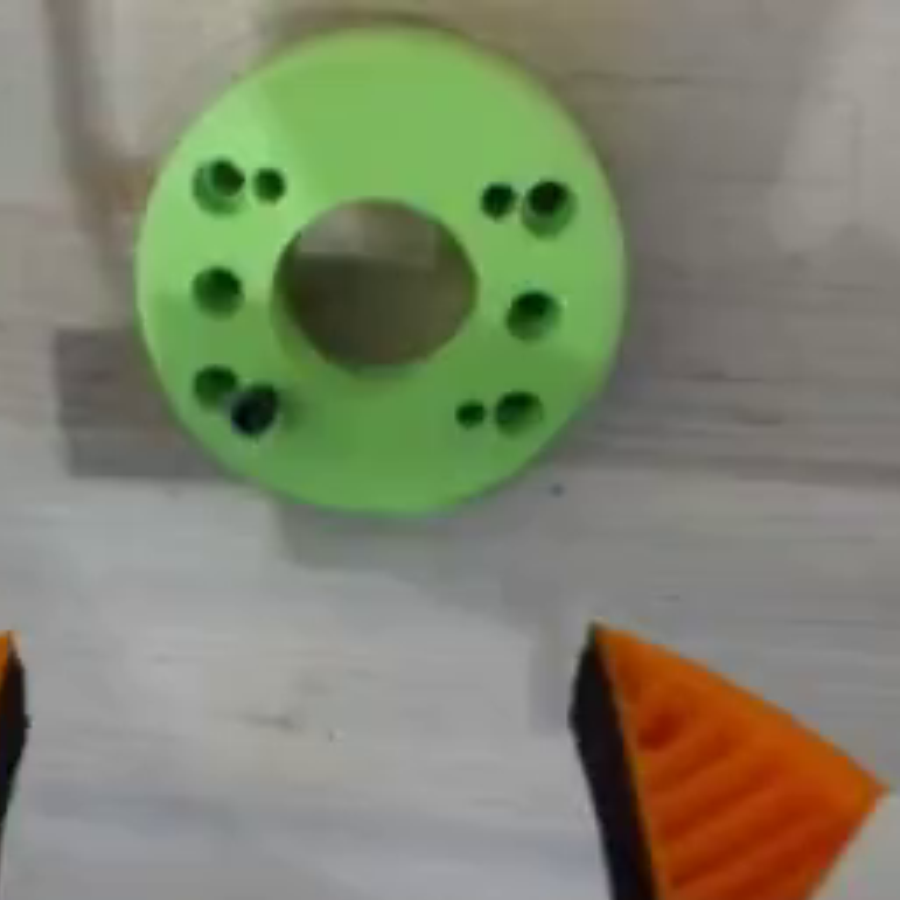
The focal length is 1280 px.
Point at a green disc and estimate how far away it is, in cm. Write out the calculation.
Pixel: (386, 117)
Edges: (206, 448), (553, 101)
Size in the image = sqrt((553 - 206)^2 + (448 - 101)^2) = 491 px
Physical size: about 8.9 cm
Depth = focal length * physical size / size in the image = 1280 * 8.9 / 491 = 23.2 cm
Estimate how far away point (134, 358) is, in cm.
26.7
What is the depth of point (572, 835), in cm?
32.0
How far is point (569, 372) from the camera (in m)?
0.235
